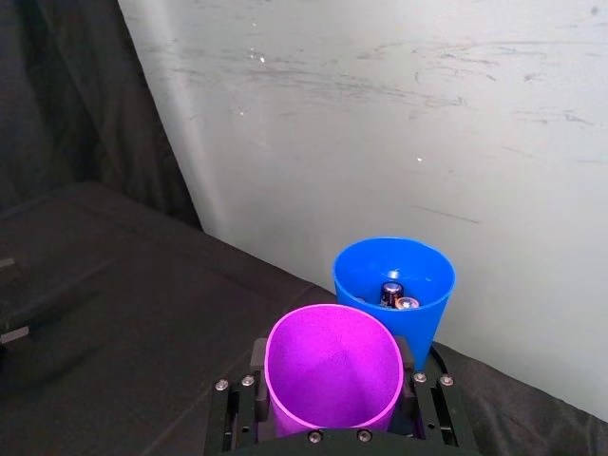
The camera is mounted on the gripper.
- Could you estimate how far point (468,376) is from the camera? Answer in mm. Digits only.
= 332
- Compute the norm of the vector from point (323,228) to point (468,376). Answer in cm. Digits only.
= 53.6
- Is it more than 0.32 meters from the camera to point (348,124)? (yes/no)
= Yes.
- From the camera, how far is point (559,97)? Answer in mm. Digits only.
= 450
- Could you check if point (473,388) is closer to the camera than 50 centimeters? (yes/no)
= Yes.
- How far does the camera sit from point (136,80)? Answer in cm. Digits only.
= 78.7
